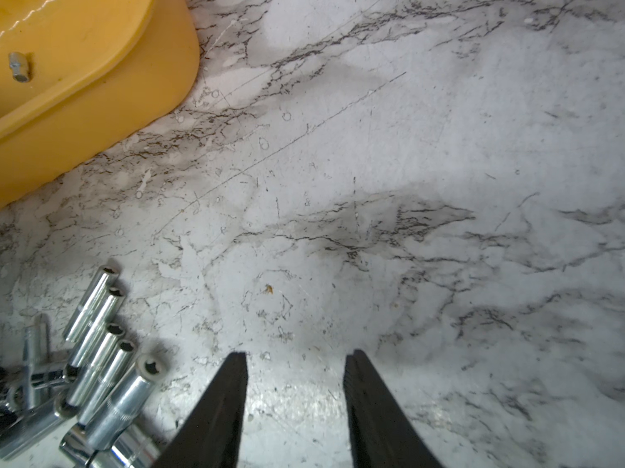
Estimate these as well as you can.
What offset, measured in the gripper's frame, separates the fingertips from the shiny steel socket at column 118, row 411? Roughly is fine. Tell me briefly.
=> 10 cm left, 8 cm down and 3 cm forward.
